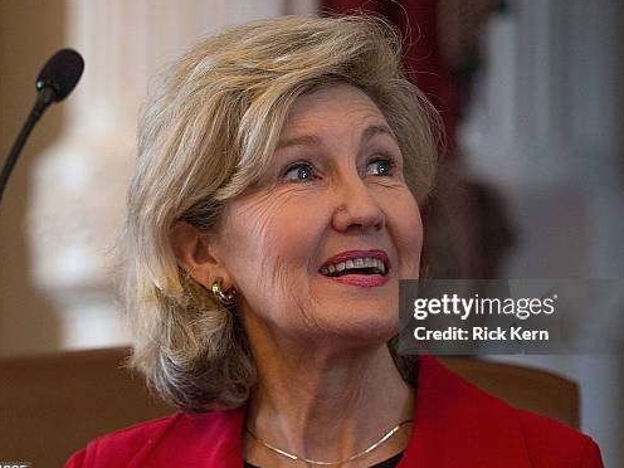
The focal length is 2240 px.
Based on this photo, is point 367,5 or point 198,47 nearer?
point 198,47

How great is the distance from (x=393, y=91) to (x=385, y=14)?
2.63ft

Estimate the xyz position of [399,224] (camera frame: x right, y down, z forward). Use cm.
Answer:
(11, -1, 285)

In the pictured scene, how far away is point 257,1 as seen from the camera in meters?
4.12

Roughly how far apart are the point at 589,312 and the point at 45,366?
3.19 ft

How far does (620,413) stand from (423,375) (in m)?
0.53

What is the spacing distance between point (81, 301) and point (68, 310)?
35mm

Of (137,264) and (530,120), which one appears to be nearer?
(137,264)

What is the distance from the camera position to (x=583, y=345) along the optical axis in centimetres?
350

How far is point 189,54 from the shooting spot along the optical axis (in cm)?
311

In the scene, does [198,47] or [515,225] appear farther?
[515,225]

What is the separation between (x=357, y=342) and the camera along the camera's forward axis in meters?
2.83

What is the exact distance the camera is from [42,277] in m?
4.58

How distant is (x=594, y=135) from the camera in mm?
3723

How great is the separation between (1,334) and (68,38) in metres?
0.60

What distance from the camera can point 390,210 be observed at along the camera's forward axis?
112 inches

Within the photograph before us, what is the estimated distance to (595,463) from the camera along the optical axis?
9.72ft

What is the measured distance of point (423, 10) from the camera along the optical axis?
12.8 ft

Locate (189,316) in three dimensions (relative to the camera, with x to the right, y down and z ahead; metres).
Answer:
(-0.17, 0.12, 3.17)

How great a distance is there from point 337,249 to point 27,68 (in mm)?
1860

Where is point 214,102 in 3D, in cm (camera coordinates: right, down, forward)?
(-13, -17, 291)
